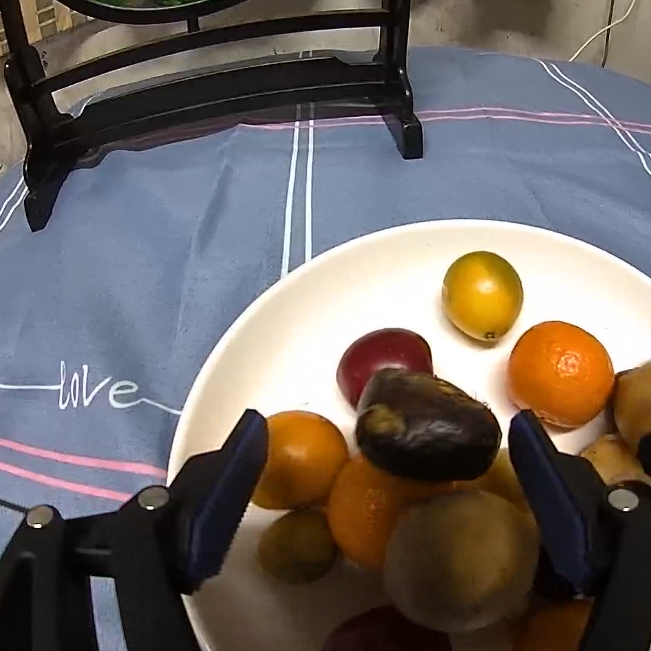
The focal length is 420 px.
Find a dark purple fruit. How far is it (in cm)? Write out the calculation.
Position in the image: (388, 347)
Edge pixels: (337, 379), (427, 342)
Span in pixels = sqrt((427 - 337)^2 + (379 - 342)^2) = 97 px
Physical span: about 3.8 cm
Depth = focal length * physical span / span in pixels = 420 * 3.8 / 97 = 16.5 cm
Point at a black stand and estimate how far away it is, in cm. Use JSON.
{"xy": [60, 139], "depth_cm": 29.0}
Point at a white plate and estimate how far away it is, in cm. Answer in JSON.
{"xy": [262, 630], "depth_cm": 11.0}
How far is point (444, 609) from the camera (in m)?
0.08
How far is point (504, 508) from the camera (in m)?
0.10
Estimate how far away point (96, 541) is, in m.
0.06
